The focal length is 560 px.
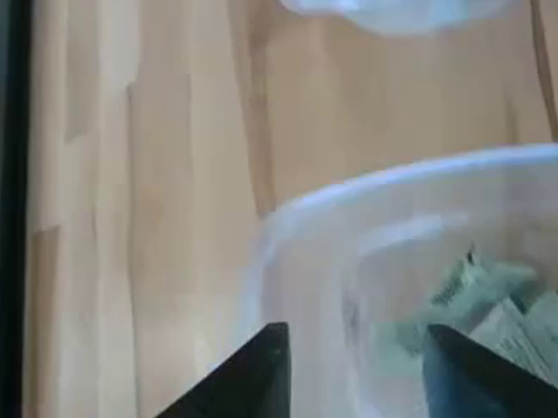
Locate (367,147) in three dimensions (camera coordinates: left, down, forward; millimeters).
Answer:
(-35, -24, 218)

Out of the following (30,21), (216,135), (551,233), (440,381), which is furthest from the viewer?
(30,21)

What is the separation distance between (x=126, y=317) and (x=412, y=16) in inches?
8.38

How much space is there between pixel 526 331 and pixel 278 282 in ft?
0.367

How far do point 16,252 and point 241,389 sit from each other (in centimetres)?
36.9

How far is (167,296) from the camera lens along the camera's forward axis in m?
0.287

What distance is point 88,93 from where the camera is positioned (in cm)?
37.2

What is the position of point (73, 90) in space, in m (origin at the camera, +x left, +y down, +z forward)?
(0.137, -0.079, 0.387)

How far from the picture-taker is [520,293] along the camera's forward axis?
161 millimetres

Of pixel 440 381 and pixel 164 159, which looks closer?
pixel 440 381

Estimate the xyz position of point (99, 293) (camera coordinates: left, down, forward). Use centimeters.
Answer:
(10.6, 5.0, 33.2)

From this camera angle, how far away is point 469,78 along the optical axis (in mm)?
194

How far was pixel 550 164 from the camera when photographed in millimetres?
170

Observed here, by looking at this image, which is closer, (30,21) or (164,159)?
(164,159)

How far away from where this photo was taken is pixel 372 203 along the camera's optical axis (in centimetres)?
21.2

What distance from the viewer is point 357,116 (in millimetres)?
224

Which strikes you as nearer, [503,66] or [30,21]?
[503,66]

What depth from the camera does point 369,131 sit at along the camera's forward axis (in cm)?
21.9

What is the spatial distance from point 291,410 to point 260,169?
107mm

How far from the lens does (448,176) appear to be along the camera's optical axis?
0.632ft

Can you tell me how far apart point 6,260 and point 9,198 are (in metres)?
0.045

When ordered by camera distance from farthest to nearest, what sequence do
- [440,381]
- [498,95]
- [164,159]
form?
[164,159] > [498,95] > [440,381]

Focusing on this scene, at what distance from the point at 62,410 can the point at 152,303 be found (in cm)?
10.8
